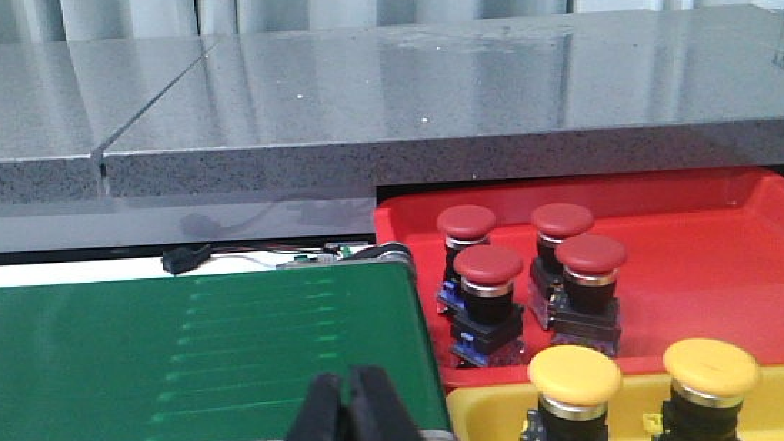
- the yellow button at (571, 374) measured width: 0.037 m
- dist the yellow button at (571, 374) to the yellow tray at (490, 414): 0.078 m
